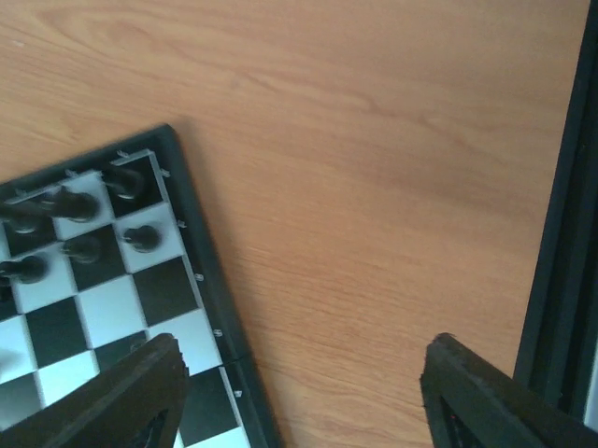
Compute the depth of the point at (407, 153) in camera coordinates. 22.8 centimetres
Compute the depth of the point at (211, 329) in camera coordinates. 19.9 centimetres
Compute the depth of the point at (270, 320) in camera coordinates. 21.4 centimetres
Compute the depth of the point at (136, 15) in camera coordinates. 24.8 centimetres
